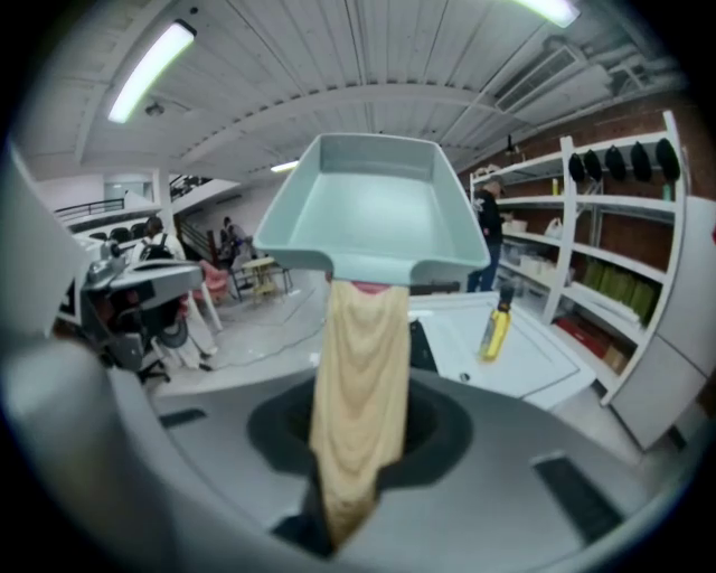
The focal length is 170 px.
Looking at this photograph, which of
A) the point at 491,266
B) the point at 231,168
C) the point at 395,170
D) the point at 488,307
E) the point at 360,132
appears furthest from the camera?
the point at 231,168

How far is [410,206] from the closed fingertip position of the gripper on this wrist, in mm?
145

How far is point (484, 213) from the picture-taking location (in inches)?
61.15

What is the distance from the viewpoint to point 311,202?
0.148 m

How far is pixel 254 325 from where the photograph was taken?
2.024 meters

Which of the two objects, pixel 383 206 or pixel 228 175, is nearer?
pixel 383 206

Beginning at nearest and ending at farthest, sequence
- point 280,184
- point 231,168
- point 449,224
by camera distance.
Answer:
point 449,224 < point 231,168 < point 280,184

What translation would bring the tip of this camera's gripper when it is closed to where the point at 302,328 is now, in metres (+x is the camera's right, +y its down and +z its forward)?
(-0.757, 0.527, 1.858)

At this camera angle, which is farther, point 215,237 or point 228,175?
point 215,237

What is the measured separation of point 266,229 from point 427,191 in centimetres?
16.1

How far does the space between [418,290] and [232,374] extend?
6.151 ft

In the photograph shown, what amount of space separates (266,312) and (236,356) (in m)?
0.945

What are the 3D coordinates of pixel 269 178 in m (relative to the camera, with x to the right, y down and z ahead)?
(-2.943, -3.187, 4.295)

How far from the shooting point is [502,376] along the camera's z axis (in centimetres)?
31.9

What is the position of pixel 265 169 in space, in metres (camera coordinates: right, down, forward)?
(-2.629, -2.989, 3.601)

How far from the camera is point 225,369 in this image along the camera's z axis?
49.88 inches

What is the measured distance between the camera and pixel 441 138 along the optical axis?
2728 millimetres

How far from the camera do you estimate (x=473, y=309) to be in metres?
0.634

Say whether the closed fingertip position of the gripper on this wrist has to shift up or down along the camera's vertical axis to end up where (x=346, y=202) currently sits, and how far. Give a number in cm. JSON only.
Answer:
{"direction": "up", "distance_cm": 12.9}

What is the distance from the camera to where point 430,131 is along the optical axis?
8.187 ft

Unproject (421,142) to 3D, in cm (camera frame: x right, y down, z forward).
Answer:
(6.5, -16.0, 15.5)

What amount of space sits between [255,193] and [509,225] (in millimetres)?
6545

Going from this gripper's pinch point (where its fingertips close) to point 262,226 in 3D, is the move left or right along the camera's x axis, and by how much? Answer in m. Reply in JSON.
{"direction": "left", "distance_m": 0.067}

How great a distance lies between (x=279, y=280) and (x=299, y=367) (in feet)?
9.320

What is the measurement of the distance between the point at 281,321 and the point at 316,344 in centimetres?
75.0

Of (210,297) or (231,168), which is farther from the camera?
(231,168)

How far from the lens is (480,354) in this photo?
1.294 ft
